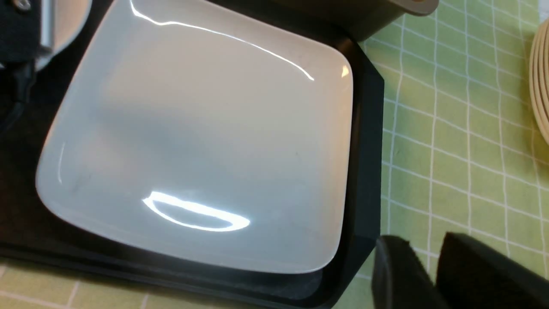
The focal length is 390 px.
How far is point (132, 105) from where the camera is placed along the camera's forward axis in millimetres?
337

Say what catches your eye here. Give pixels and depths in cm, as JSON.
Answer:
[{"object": "tray", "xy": [366, 150], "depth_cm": 36.1}, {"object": "large white plate", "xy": [201, 141], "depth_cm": 34.5}, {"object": "green checked cloth", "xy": [450, 128], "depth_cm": 45.1}]

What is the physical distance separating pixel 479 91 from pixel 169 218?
40.6cm

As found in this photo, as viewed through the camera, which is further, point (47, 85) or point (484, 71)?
point (484, 71)

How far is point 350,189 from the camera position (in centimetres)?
35.3

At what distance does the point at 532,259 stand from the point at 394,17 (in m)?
0.294

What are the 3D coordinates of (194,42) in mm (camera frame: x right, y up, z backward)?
(-85, 115, -377)

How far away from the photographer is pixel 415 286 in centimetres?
7.6

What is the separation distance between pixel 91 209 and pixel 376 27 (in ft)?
1.090

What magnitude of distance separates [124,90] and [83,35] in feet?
0.208

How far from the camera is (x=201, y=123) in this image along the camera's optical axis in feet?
1.150

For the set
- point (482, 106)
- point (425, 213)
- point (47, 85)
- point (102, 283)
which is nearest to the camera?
point (102, 283)

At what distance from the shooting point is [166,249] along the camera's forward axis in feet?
0.981

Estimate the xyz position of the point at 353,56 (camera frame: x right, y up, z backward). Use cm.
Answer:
(7.6, 11.3, -41.8)

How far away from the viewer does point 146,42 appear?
1.180ft

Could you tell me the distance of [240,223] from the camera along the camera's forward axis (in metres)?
0.327

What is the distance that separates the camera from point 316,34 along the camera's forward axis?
43.1cm

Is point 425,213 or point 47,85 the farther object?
point 425,213
